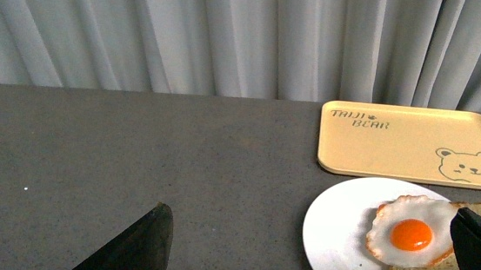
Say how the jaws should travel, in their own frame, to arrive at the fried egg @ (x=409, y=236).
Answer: right 12.2 cm, down 18.3 cm, forward 17.5 cm
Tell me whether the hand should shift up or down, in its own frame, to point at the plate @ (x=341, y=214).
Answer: down
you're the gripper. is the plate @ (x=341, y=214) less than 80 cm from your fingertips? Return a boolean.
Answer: true
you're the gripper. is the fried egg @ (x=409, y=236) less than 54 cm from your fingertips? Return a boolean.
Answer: true
